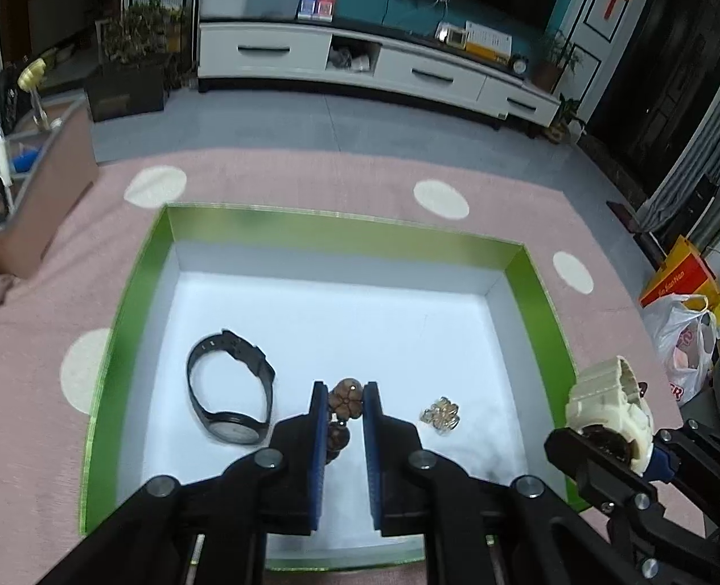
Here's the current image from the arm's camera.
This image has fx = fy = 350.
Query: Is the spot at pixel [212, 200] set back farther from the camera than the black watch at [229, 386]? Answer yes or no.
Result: Yes
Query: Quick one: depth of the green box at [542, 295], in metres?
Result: 0.237 m
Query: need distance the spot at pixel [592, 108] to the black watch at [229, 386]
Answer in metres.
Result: 3.016 m
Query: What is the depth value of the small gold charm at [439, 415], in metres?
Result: 0.224 m
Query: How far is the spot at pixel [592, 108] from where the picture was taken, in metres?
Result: 1.998 m
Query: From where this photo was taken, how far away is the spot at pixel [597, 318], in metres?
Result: 0.349 m
